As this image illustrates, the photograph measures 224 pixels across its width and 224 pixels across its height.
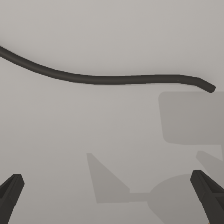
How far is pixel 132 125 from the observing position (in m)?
0.181

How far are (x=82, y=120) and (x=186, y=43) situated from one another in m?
0.109

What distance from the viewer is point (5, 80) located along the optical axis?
0.495 ft

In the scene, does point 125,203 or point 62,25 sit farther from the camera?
point 125,203

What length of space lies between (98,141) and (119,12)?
4.70 inches

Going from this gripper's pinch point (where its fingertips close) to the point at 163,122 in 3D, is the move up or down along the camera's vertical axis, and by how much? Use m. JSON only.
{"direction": "up", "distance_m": 0.029}

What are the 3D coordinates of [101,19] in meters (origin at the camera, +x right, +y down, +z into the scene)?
(-0.007, -0.064, 0.128)

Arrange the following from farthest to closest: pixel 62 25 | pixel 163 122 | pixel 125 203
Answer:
pixel 125 203
pixel 163 122
pixel 62 25

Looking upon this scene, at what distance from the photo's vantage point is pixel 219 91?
0.163 metres

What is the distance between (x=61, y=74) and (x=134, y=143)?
103 mm

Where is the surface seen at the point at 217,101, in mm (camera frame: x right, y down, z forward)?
(95, -10, 169)

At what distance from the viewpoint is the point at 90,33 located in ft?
0.436

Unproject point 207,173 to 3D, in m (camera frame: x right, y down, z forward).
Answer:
(0.116, 0.074, 0.227)

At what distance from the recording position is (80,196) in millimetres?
246

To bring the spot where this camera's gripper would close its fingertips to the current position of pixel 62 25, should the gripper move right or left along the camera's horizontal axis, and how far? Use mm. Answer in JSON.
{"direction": "left", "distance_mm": 32}

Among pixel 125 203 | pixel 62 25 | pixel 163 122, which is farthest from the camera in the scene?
pixel 125 203

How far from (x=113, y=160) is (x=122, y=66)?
10.9cm

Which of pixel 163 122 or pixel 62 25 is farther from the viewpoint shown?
pixel 163 122

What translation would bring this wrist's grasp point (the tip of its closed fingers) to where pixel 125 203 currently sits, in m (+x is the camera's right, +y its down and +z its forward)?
(0.021, 0.086, 0.144)

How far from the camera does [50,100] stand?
0.163 metres

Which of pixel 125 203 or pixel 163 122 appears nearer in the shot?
pixel 163 122

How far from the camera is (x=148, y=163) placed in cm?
21.3

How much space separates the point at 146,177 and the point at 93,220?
0.124 m

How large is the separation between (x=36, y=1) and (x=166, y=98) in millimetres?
123

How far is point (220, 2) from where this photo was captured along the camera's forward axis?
0.411 feet

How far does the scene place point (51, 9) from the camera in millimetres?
124
